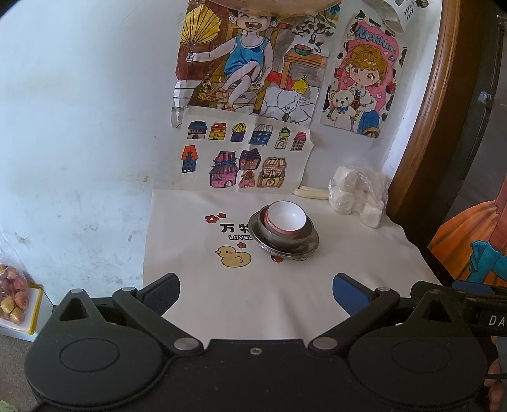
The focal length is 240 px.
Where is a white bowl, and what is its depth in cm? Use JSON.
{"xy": [285, 216], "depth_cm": 51.2}
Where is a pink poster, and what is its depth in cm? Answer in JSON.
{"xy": [361, 87], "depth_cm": 57.4}
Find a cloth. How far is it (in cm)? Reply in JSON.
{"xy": [265, 298], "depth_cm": 40.9}
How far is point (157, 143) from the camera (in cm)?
53.8
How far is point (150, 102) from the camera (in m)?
0.469
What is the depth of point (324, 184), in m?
0.761
